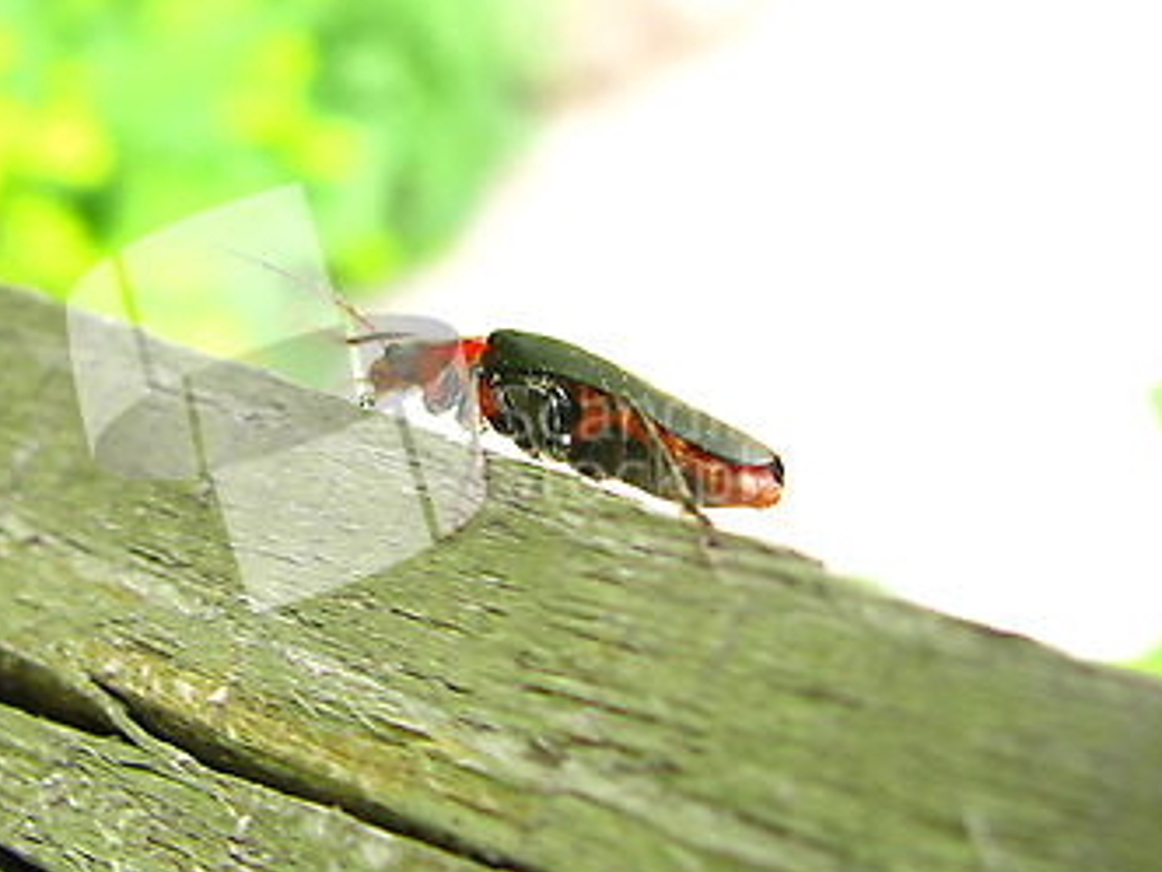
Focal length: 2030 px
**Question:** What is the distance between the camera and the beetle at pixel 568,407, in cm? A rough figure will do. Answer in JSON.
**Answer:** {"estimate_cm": 6}

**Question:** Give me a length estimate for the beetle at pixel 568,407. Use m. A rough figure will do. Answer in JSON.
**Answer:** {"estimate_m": 0.02}

